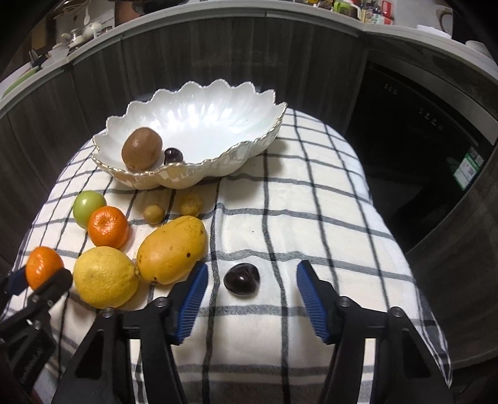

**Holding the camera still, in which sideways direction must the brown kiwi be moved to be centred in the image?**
right

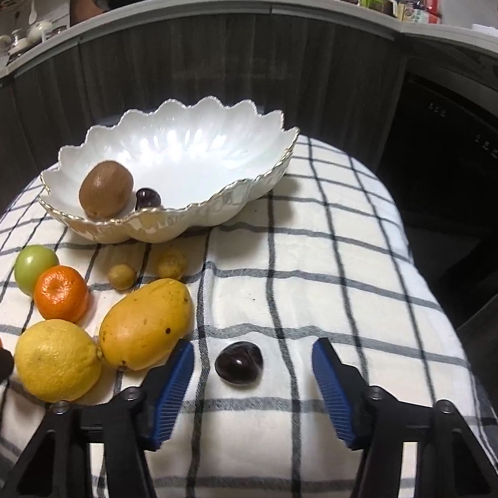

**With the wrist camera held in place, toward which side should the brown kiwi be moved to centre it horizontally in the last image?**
right

